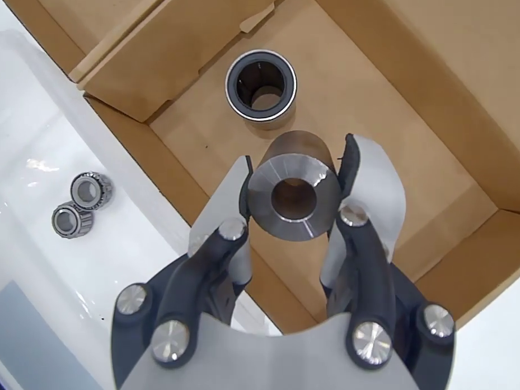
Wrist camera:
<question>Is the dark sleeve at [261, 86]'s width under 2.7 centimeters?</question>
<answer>No</answer>
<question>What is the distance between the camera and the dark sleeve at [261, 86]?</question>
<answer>It's about 22.8 centimeters away.</answer>
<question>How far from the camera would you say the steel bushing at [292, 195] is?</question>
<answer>I'd estimate 11.4 centimeters.</answer>
